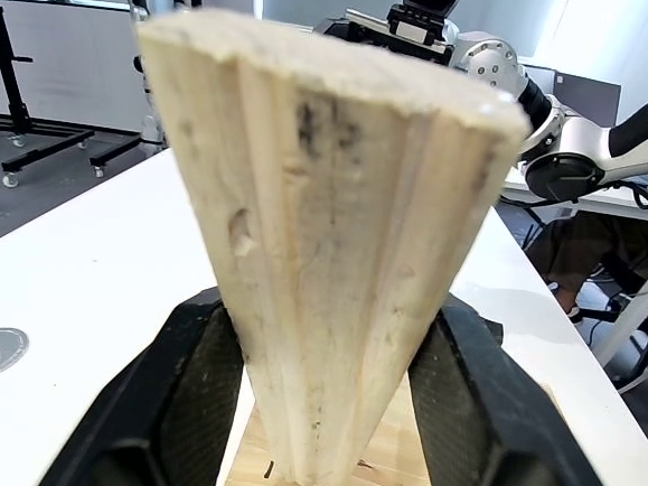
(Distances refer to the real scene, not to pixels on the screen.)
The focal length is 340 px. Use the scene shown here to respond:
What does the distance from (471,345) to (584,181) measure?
380 mm

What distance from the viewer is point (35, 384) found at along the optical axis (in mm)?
258

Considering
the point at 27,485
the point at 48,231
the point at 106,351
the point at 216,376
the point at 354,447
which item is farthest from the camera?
the point at 48,231

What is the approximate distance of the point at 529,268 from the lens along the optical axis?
1.641 ft

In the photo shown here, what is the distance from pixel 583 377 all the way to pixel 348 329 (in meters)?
0.388

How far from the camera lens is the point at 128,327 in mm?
316

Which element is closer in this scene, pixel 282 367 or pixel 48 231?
pixel 282 367

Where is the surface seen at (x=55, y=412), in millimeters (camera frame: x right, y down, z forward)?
(-193, 122, 243)

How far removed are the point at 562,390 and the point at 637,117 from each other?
0.897ft

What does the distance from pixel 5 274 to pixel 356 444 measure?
1.366ft

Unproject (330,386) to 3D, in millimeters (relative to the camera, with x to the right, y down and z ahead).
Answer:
(2, 34, 79)

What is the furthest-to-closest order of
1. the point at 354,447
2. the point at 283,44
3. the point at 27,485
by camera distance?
1. the point at 27,485
2. the point at 354,447
3. the point at 283,44

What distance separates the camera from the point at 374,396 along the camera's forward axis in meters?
0.082

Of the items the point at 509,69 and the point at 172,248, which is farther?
the point at 172,248

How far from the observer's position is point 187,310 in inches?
2.72

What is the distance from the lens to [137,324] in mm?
320

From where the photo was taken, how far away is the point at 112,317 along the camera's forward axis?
0.323 m

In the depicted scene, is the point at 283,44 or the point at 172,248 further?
the point at 172,248

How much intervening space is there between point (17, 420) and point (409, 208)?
319 millimetres

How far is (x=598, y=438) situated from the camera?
0.275 meters

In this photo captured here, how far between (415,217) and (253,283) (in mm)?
30

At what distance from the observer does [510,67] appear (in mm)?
304

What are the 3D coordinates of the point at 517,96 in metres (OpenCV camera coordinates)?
(0.183, -0.137, 0.324)
